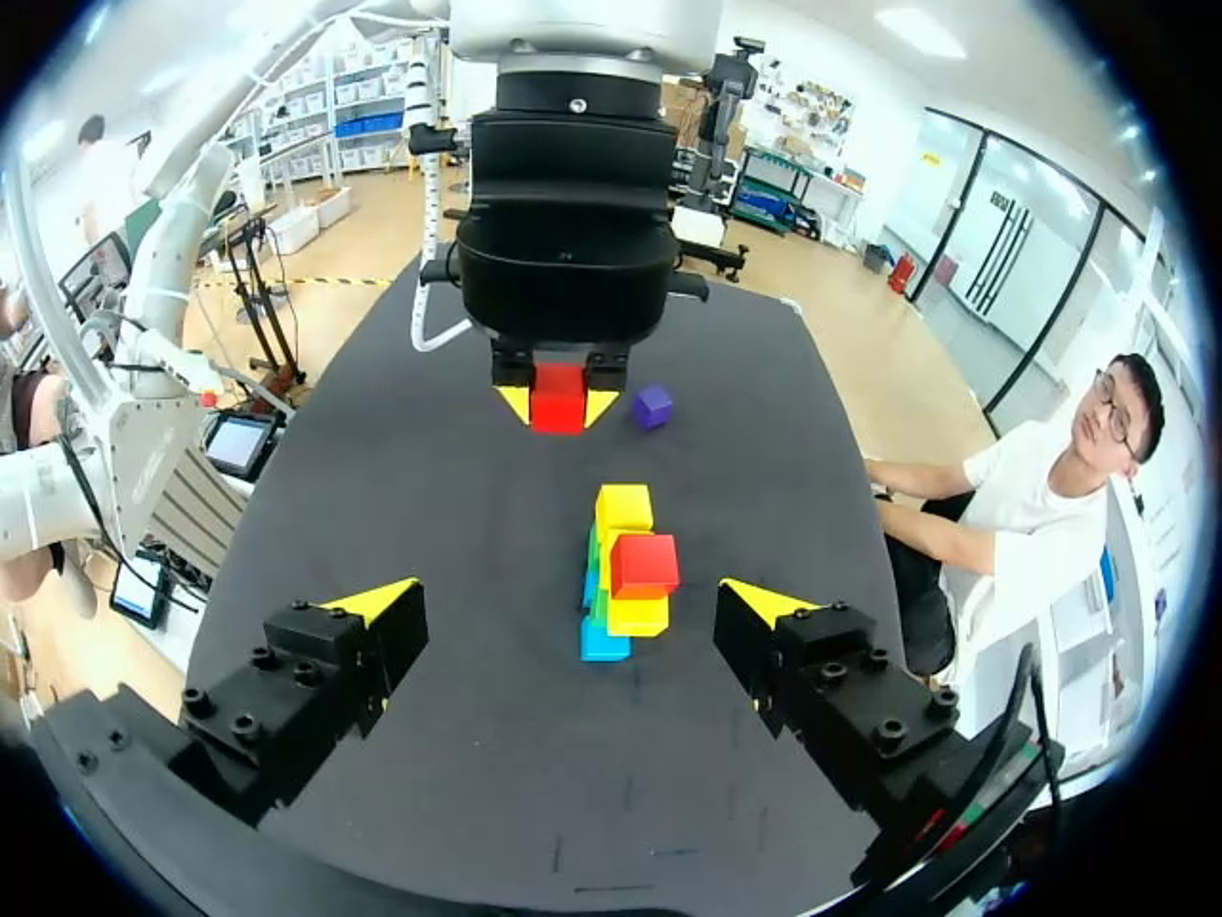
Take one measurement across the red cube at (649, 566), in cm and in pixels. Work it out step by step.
Physical size ≈ 3.4 cm
Edges: (611, 566), (676, 566)
Size in pixels = 676 − 611 = 65 px
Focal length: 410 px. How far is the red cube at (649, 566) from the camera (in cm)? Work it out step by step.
Depth = focal length × physical size ÷ size in pixels = 410 × 3.4 ÷ 65 = 21.4 cm
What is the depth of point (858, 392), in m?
1.73
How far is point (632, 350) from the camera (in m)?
0.49
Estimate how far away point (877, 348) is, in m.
2.06
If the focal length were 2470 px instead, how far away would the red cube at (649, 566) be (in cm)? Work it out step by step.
Depth = focal length × physical size ÷ size in pixels = 2470 × 3.4 ÷ 65 = 129.2 cm
